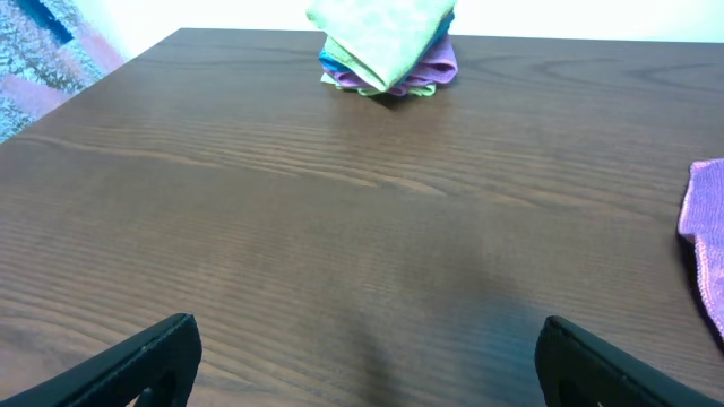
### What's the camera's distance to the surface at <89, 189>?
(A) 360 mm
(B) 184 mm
A

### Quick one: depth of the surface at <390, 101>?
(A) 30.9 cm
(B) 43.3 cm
B

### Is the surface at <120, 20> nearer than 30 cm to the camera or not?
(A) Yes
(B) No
B

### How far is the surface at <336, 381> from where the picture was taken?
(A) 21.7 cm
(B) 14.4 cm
A

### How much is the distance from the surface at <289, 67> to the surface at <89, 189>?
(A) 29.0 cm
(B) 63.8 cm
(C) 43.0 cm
A

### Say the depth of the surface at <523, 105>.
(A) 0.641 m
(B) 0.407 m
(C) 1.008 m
B

